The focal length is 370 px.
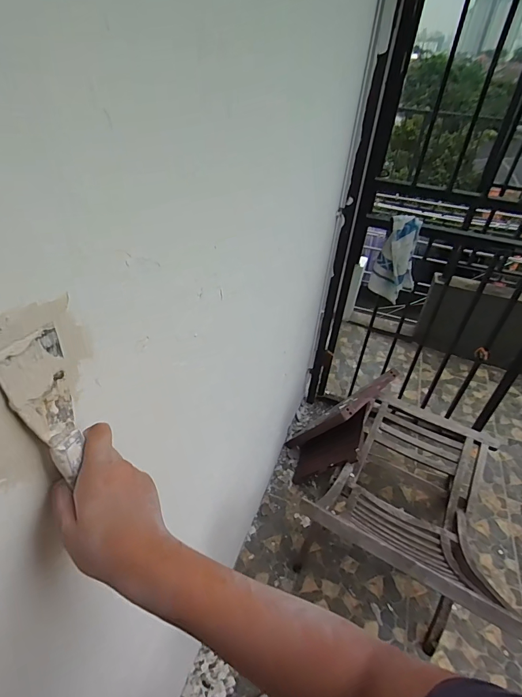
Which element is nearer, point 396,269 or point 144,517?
point 144,517

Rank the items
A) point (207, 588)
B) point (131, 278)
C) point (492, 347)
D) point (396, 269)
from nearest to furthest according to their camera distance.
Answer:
point (207, 588), point (131, 278), point (396, 269), point (492, 347)

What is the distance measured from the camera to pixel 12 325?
245 millimetres

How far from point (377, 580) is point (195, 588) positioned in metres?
1.454

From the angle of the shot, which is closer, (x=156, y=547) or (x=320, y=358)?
(x=156, y=547)

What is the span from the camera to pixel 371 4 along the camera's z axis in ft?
3.843

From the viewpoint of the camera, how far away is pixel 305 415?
84.04 inches

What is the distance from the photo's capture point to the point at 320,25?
4.117ft

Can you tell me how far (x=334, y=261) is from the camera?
1.689 metres

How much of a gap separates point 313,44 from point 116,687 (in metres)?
2.139

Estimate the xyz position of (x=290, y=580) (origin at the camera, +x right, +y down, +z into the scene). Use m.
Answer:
(0.112, 0.893, 1.441)

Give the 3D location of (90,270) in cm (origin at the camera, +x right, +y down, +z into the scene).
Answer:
(-13.8, -6.3, 30.4)

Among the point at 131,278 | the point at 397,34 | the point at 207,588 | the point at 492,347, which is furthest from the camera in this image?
the point at 492,347

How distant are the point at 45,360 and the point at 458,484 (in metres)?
1.810

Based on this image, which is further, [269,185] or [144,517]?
[269,185]

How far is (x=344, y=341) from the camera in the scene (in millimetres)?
2883

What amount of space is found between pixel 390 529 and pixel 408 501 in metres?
0.658

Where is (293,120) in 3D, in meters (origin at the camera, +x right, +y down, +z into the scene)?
(0.125, -0.875, 1.437)

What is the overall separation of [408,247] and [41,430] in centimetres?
153.3

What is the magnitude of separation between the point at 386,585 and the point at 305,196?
5.270 feet

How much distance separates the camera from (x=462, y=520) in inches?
53.89

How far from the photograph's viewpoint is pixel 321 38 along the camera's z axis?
127.2 cm

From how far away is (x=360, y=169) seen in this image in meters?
1.470
